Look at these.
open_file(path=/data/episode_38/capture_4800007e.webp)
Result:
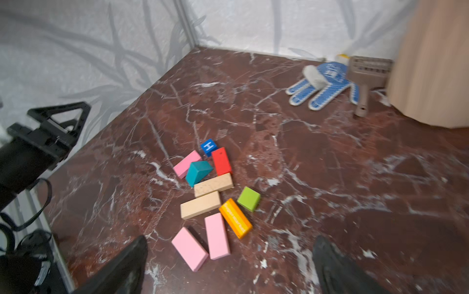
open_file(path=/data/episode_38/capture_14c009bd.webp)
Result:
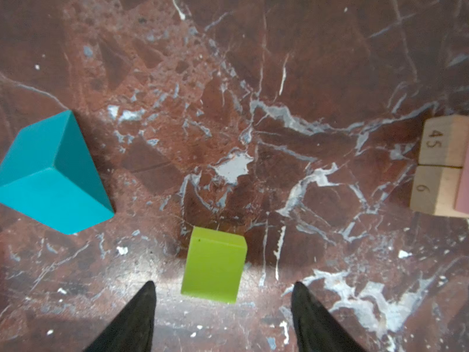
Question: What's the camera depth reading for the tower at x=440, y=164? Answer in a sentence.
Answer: The picture puts the tower at x=440, y=164 at a depth of 107 mm.

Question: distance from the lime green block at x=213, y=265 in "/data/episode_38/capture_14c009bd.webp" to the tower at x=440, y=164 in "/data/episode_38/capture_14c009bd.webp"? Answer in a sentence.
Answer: Measured point to point, the lime green block at x=213, y=265 in "/data/episode_38/capture_14c009bd.webp" and the tower at x=440, y=164 in "/data/episode_38/capture_14c009bd.webp" are 132 mm apart.

